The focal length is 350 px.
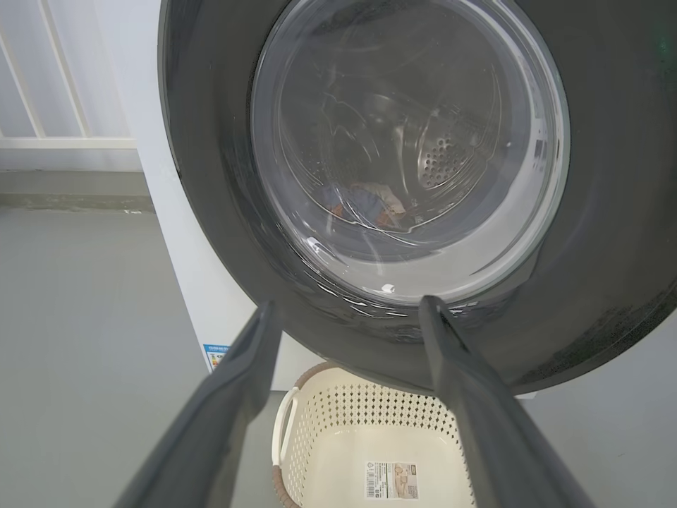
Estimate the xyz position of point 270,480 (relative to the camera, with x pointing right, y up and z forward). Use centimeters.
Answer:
(-9.8, -32.8, 50.3)

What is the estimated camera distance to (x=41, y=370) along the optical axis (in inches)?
26.38

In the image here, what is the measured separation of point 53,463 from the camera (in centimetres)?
52.2

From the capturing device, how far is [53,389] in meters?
0.634

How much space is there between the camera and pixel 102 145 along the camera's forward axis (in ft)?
3.616

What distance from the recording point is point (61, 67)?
971 mm

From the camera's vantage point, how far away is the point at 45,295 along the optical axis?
0.844m

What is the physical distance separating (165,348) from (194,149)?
514 millimetres

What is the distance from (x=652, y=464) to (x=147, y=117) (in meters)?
0.843

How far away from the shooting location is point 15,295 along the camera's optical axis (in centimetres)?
84.7

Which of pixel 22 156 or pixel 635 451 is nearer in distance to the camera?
pixel 635 451

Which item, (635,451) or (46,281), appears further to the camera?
(46,281)

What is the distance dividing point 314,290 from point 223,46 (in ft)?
0.862

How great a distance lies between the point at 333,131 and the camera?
384 millimetres

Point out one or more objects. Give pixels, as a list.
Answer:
- clothes (363, 204)

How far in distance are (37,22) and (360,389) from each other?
1260 millimetres

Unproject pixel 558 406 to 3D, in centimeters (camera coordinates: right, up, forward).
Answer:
(38.6, -27.0, 57.5)

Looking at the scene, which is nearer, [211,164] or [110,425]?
[211,164]
